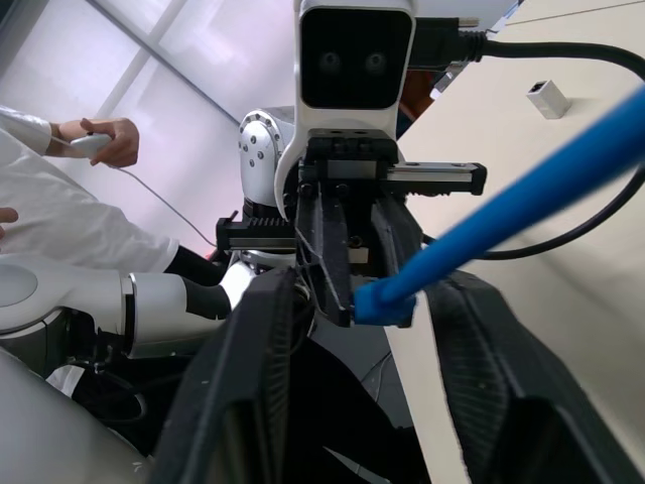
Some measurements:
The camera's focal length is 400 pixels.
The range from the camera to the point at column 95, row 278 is 0.29 m.
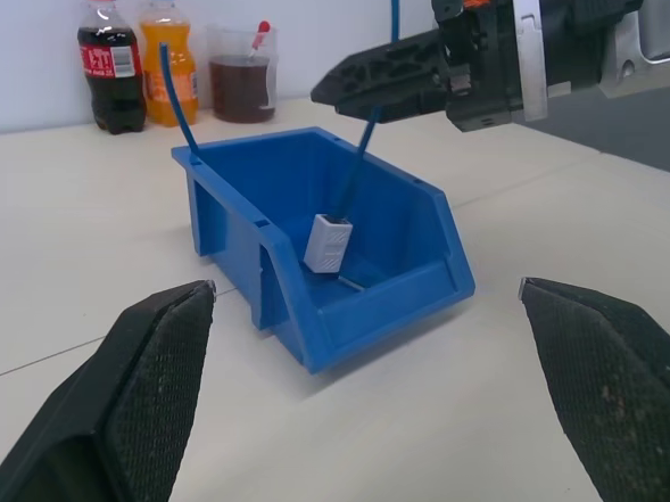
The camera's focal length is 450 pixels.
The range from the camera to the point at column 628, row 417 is 0.07 m.
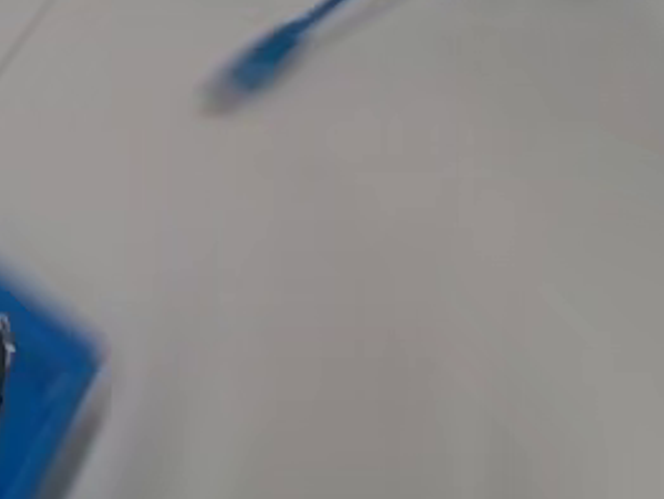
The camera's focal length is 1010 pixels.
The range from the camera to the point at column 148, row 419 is 0.28 m.
